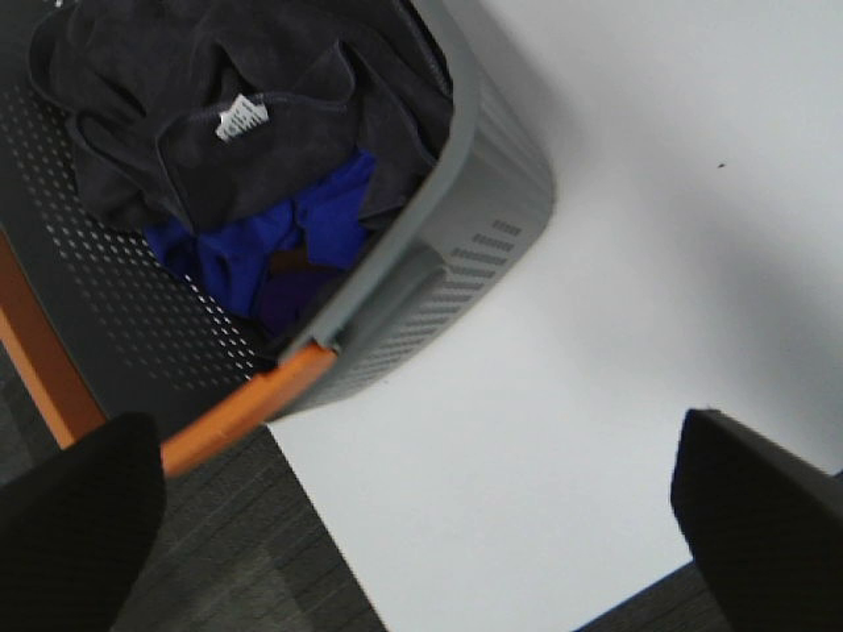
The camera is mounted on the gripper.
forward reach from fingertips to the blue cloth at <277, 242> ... 12.2 inches
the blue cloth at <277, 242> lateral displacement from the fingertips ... 3.5 inches to the left
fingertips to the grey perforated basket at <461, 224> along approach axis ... 6.8 inches
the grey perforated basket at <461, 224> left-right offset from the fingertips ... 0.8 inches to the right
